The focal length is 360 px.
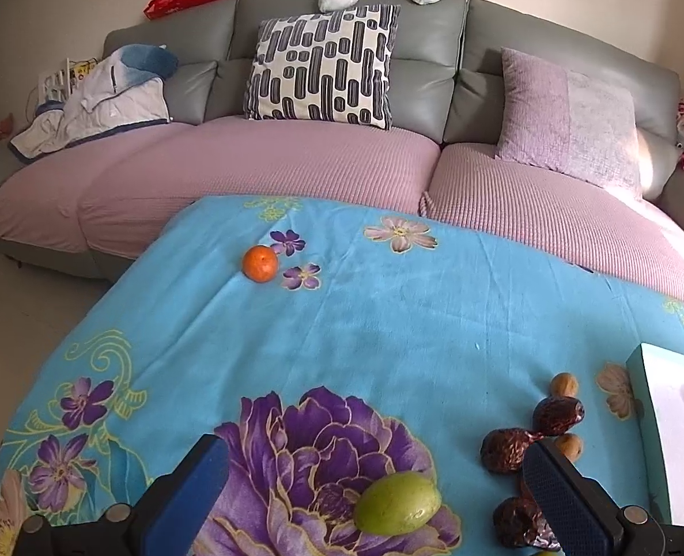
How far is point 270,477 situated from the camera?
196mm

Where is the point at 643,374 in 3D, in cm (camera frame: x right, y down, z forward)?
(27.5, 7.7, 22.7)

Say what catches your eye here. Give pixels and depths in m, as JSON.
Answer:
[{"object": "lone tangerine", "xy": [260, 262], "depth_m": 0.342}, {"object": "grey sofa", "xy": [425, 78], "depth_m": 0.887}, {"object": "patterned cushion", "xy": [324, 69], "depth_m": 0.784}, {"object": "green fruit", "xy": [397, 503], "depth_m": 0.162}, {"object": "teal-rimmed tray", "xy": [637, 389], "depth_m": 0.235}, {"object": "blue floral tablecloth", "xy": [397, 320], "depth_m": 0.315}]

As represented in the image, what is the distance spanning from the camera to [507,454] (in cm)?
18.7

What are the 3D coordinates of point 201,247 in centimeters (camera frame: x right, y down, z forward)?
(-16.2, -3.9, 38.7)

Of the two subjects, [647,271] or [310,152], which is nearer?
[647,271]

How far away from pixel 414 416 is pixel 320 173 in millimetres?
458

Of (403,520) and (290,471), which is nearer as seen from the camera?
(403,520)

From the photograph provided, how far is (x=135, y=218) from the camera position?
630mm

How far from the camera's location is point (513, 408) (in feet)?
0.795

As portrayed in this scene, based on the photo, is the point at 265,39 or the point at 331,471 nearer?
the point at 331,471

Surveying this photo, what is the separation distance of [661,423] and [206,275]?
1.593ft

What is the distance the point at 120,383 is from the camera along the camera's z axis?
0.239 meters

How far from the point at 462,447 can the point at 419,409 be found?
43 mm

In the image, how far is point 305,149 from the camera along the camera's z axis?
2.212ft

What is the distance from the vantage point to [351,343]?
0.291 metres

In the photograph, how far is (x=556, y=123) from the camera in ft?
2.205

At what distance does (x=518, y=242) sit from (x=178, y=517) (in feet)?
1.568
